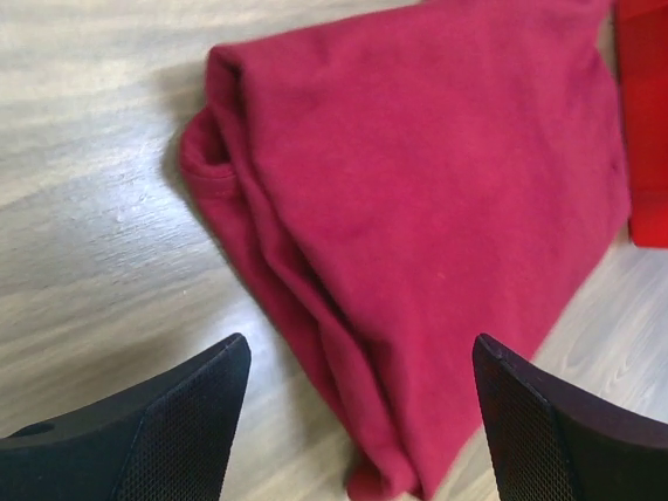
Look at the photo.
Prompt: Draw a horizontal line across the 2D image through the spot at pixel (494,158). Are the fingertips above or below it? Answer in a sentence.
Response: In the 2D image, the fingertips are below the spot at pixel (494,158).

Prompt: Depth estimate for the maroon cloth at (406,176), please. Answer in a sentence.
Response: I'd estimate 20.2 cm.

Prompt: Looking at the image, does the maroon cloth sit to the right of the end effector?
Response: yes

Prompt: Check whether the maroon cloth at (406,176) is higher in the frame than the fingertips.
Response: Yes.

